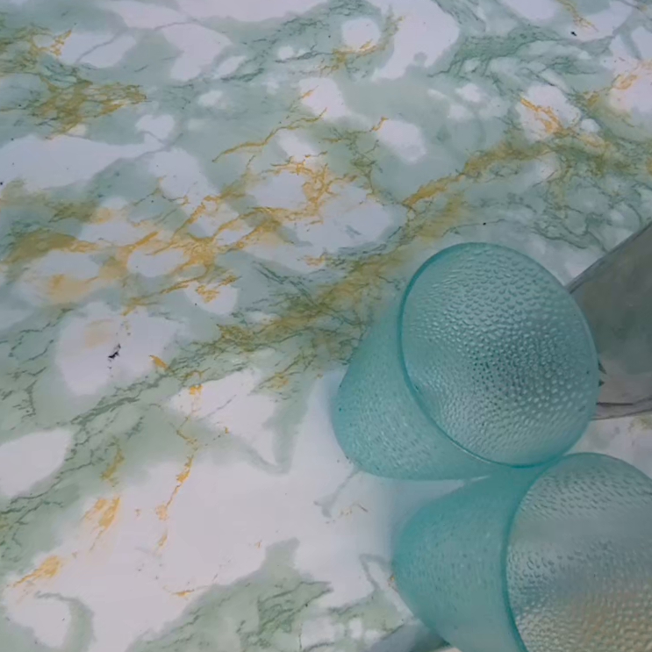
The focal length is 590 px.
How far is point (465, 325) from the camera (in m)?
0.21
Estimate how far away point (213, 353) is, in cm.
30.6
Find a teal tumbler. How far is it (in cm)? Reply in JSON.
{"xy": [466, 393], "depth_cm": 20.4}
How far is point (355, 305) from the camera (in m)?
0.33
